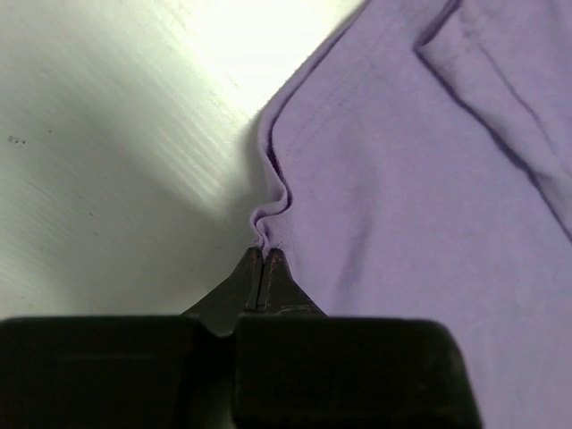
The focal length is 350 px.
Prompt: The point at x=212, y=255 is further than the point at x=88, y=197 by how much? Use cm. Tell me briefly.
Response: The gap is 2.4cm.

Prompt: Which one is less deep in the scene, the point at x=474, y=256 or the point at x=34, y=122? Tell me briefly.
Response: The closer one is the point at x=34, y=122.

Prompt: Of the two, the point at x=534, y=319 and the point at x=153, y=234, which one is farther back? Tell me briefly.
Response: The point at x=534, y=319 is the more distant one.

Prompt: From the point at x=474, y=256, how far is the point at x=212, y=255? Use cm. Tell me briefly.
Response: roughly 16.1cm

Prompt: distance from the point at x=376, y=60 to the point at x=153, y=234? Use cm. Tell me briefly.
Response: Around 12.9cm.

